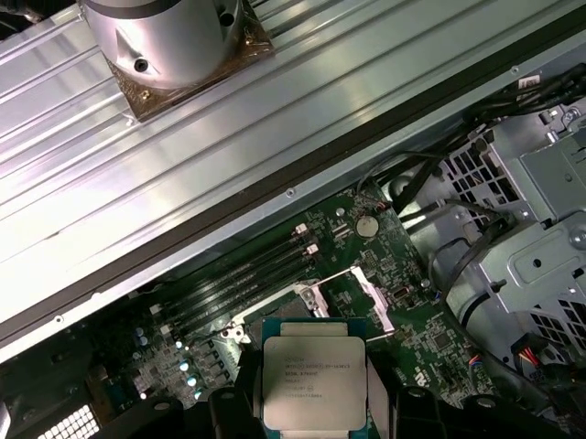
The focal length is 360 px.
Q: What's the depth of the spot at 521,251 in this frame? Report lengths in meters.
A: 0.250 m
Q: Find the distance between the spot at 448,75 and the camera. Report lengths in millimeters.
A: 365 mm
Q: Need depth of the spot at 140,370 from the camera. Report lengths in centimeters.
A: 32.9 cm
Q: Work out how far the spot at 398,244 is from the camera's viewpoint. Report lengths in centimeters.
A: 33.3 cm
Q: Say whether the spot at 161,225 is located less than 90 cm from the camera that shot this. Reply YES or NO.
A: YES
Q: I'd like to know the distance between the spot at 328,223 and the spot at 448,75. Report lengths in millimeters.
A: 198 mm
